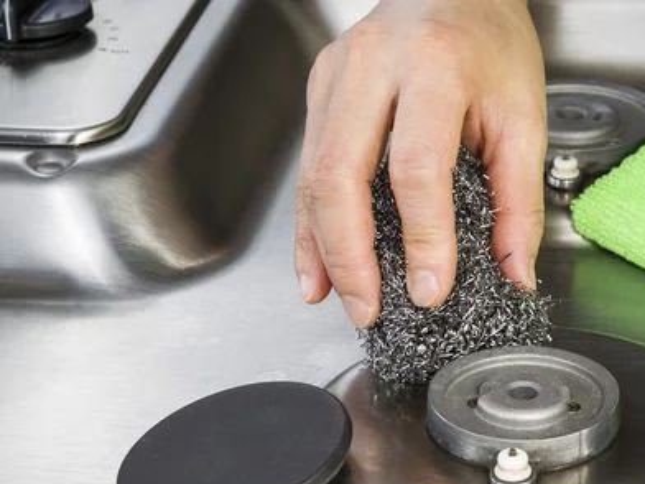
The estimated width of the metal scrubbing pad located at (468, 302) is 2.5 inches.
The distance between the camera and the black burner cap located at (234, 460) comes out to 28.5 inches.
